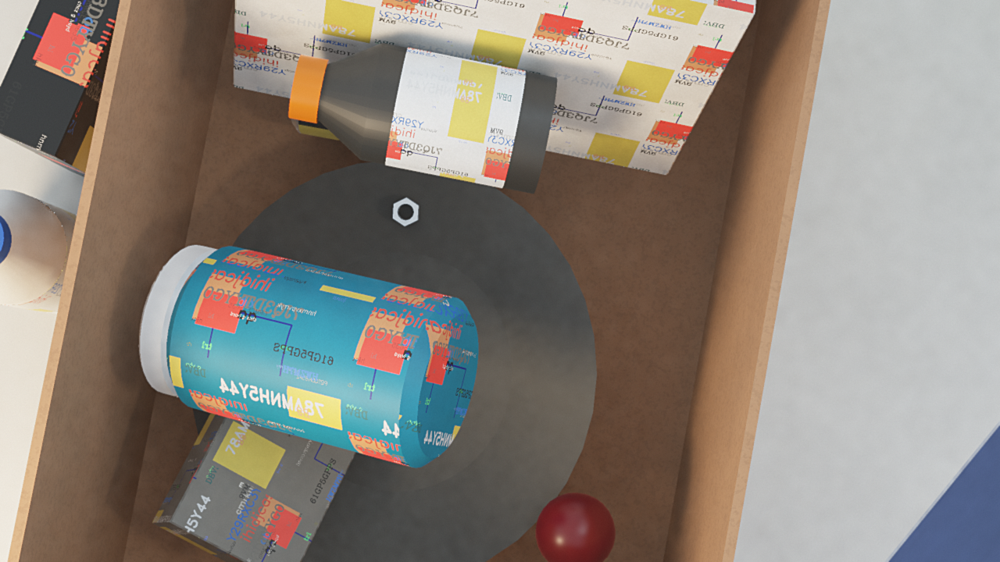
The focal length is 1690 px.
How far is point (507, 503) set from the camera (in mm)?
858

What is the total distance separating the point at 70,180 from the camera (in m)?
0.94

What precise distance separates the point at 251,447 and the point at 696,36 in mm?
295

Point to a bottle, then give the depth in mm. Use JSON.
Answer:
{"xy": [431, 113], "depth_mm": 760}

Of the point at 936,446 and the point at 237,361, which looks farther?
the point at 936,446

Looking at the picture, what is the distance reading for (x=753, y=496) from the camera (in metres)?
0.93

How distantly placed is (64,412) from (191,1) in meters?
0.23

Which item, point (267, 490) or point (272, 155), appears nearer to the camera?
point (267, 490)

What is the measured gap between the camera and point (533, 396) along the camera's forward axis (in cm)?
86.4

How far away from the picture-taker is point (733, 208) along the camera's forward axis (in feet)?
2.95

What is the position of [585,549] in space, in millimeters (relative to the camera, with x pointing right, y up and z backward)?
(42, -131, -820)

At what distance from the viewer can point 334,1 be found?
76.5cm

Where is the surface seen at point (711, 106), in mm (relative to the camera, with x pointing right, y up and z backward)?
(118, 97, -940)

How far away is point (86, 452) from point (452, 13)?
0.877 feet

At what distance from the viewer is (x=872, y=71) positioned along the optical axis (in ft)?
3.10

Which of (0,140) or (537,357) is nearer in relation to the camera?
(537,357)

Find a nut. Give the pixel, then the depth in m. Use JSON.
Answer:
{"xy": [397, 215], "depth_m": 0.876}

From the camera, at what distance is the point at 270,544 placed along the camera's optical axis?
2.714 feet

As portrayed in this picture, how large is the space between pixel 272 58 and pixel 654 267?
249mm
